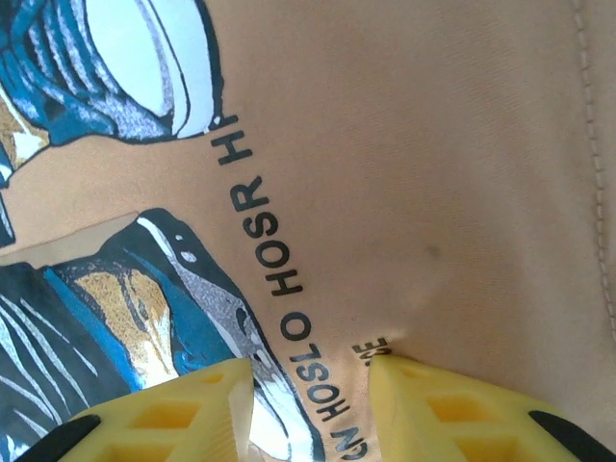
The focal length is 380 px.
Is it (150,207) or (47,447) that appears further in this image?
(150,207)

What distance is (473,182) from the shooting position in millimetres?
72

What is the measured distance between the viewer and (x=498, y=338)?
82 mm

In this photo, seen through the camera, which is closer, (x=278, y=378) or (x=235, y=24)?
(x=235, y=24)

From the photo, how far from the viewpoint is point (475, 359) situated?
0.278ft

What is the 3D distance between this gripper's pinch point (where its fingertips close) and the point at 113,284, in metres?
0.059

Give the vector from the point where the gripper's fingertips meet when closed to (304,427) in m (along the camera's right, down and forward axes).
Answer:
(-0.002, 0.019, 0.011)

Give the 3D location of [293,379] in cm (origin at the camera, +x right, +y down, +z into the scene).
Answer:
(-0.4, 3.9, 9.8)

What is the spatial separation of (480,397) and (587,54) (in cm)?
6.2

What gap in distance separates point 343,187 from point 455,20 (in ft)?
0.116

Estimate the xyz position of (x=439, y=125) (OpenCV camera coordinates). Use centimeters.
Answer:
(2.4, -2.0, 7.0)

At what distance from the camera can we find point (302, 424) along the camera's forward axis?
4.09 inches

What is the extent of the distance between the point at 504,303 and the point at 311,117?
2.20 inches

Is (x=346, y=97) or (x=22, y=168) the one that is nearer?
(x=346, y=97)

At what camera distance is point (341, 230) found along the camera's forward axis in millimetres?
81

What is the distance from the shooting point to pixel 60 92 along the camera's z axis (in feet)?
0.278

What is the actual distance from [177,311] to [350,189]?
5.8 centimetres

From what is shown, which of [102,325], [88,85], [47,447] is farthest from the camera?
[102,325]

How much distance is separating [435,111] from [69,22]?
0.249 feet

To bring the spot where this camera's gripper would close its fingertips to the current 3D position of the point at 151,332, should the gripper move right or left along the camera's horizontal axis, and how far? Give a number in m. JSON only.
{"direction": "left", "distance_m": 0.046}

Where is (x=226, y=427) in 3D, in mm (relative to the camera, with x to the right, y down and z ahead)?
(-15, 36, 69)

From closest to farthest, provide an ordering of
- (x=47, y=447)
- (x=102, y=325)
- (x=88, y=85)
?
(x=47, y=447)
(x=88, y=85)
(x=102, y=325)

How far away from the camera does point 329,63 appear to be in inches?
2.77

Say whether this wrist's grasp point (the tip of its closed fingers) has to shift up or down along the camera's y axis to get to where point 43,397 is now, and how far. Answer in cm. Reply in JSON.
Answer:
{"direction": "down", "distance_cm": 2.1}

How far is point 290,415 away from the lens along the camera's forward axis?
104 millimetres

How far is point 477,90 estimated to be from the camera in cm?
6.7
